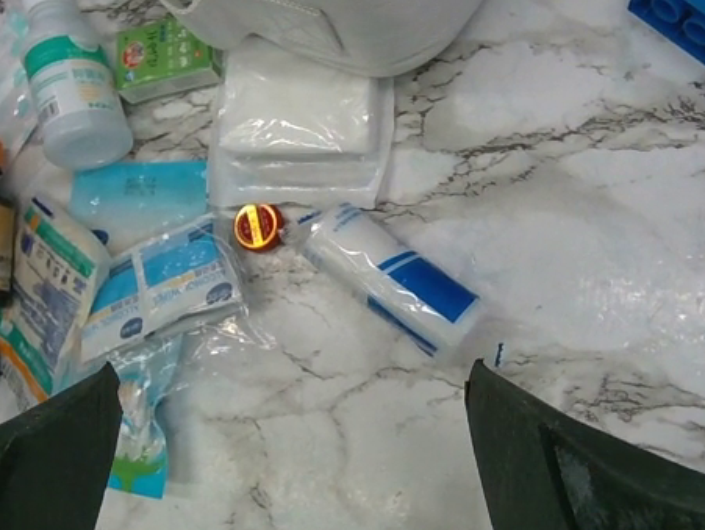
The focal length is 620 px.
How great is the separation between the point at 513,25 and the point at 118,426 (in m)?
0.247

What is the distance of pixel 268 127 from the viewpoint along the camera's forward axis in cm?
30.0

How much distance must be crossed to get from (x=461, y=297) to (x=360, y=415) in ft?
0.257

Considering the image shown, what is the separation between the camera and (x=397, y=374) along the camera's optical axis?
0.941ft

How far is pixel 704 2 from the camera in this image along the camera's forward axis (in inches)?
9.46

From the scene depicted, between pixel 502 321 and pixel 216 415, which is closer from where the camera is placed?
pixel 502 321

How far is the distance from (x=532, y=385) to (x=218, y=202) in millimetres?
176

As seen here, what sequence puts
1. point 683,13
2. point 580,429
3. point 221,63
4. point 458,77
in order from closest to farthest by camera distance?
point 580,429 → point 683,13 → point 458,77 → point 221,63

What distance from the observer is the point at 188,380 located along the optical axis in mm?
314

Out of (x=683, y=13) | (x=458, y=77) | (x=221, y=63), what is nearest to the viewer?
(x=683, y=13)

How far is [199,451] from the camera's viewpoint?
31.1 centimetres

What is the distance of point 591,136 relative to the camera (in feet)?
0.907

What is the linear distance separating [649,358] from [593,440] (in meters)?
0.182

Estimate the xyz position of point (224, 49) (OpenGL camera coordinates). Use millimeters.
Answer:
(-60, 101, -290)

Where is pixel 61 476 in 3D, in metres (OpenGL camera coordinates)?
(-0.055, -0.040, -0.110)

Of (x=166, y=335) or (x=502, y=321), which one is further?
(x=166, y=335)

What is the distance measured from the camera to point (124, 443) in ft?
0.999

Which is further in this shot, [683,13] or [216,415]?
[216,415]

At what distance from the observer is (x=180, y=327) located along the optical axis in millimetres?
298

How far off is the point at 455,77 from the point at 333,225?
0.093 metres

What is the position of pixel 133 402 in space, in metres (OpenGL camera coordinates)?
(-0.112, -0.071, -0.305)

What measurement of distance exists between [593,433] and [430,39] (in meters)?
0.211

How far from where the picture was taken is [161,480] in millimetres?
297
